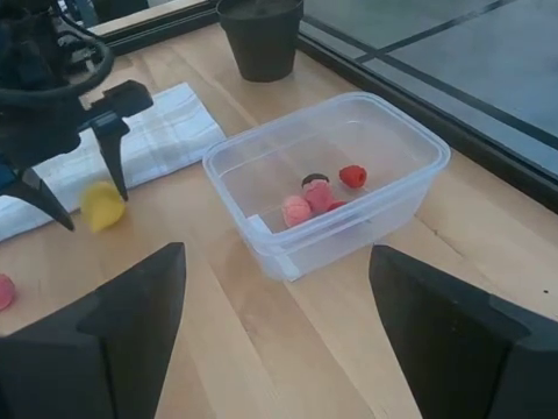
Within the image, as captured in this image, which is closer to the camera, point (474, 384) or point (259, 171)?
point (474, 384)

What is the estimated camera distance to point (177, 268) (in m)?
0.100

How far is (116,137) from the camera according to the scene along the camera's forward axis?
12.67 inches

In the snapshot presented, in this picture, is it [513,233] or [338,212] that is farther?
[513,233]

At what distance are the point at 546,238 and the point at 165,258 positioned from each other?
1.176ft

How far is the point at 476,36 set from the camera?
255.8 cm

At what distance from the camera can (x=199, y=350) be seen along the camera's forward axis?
286 millimetres

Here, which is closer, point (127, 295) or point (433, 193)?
point (127, 295)

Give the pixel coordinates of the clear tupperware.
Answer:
(324, 185)

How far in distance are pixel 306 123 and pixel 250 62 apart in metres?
0.235

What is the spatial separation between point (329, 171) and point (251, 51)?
22.7 cm

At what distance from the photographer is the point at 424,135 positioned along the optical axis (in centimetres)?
31.4

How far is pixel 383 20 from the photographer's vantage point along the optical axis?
2.874 m

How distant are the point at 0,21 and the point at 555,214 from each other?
458mm

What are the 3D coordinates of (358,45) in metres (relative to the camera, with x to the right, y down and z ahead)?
(0.548, -1.140, 2.659)

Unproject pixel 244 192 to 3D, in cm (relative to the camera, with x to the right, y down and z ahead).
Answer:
(-3.4, -1.7, 36.5)

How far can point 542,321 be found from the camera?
71 millimetres

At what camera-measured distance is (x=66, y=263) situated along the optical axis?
35.1cm
